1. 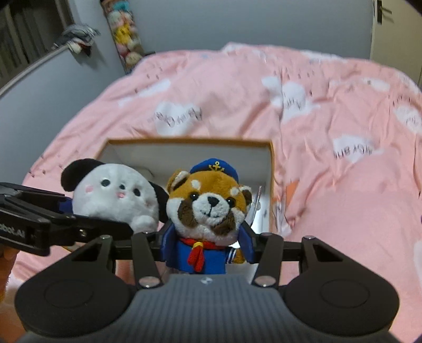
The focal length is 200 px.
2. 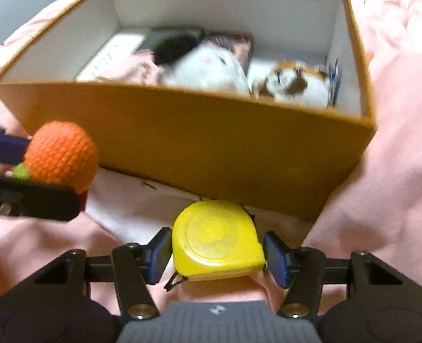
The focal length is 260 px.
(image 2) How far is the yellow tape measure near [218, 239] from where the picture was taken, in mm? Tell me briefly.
The yellow tape measure near [218, 239] has a depth from the camera of 132 mm.
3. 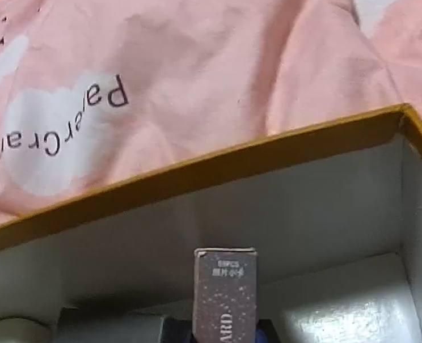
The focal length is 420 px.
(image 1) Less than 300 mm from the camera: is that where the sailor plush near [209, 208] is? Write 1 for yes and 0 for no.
1
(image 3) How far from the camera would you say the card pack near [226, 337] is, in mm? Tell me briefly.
The camera sees the card pack near [226, 337] at a depth of 124 mm.
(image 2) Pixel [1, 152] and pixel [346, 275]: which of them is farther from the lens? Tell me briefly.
Between pixel [346, 275] and pixel [1, 152], the one that lies farther from the camera is pixel [1, 152].
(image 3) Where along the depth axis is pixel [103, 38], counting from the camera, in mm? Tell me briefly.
Pixel [103, 38] lies at roughly 341 mm from the camera.
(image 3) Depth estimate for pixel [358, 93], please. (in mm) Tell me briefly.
The camera is separated from pixel [358, 93] by 251 mm.
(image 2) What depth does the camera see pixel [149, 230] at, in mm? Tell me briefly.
The distance from the camera to pixel [149, 230] is 190 mm.
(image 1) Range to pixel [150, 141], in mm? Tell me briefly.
Relative to the camera, pixel [150, 141] sits at a depth of 319 mm.
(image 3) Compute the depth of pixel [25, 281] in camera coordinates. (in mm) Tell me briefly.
Pixel [25, 281] lies at roughly 207 mm from the camera.
